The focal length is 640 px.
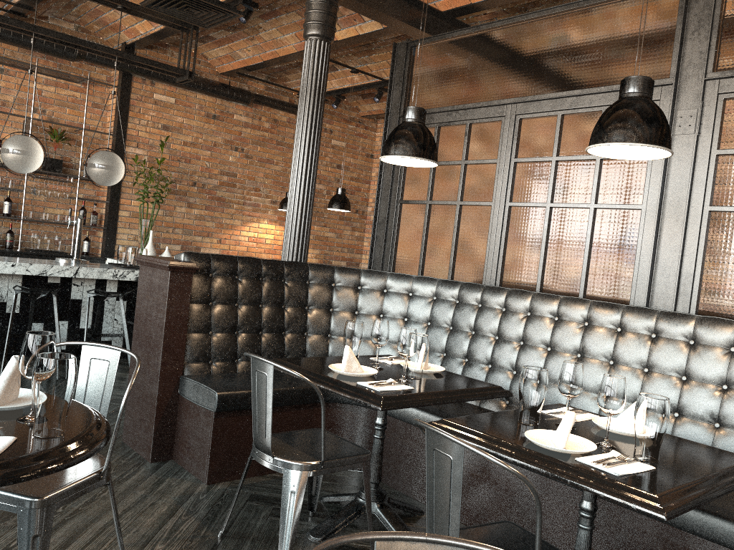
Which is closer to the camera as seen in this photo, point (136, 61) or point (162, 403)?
point (162, 403)

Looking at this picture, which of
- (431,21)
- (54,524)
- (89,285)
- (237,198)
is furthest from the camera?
(237,198)

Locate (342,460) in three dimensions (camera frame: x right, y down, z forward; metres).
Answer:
(-0.10, 0.77, 2.66)

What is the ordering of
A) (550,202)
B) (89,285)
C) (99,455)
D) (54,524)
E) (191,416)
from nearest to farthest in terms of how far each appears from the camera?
(99,455), (54,524), (191,416), (550,202), (89,285)

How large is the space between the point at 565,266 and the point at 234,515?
2456 mm

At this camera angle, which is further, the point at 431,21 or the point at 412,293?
the point at 431,21

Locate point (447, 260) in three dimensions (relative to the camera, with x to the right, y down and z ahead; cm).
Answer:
(61, -11, 477)

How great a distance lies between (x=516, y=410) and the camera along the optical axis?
101 inches

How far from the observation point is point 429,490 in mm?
1839

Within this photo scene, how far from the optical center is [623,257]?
12.3 ft

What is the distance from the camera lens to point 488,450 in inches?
82.3

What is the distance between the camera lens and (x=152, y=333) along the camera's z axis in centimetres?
368

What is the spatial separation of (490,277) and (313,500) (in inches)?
80.4

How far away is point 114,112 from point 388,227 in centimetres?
452

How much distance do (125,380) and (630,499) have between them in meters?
4.64

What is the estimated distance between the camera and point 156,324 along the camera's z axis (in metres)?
3.64

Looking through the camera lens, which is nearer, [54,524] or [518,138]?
[54,524]

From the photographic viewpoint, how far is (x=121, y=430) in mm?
4103

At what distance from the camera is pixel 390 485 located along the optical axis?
3652 mm

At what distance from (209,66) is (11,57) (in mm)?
2311

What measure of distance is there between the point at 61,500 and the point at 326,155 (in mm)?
8242

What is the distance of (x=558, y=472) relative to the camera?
1.90 metres

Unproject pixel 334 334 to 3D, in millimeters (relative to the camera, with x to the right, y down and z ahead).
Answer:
(-221, 406, 4315)
